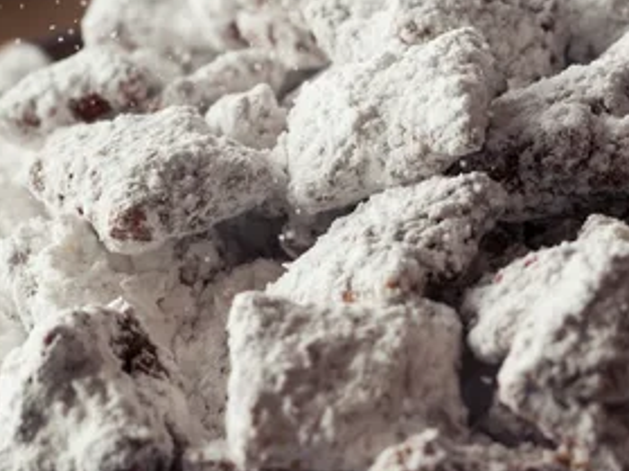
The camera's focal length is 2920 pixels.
Input: The length of the powdered sugar coated cereal piece near (152, 179) is what in cm? Reply in plain English.
Output: I'd put the powdered sugar coated cereal piece near (152, 179) at 2.5 cm.
Input: Estimate the distance from the camera to the powdered sugar coated cereal piece near (152, 179). Use cm. Reply in plain English.
Output: Somewhere near 29.1 cm.
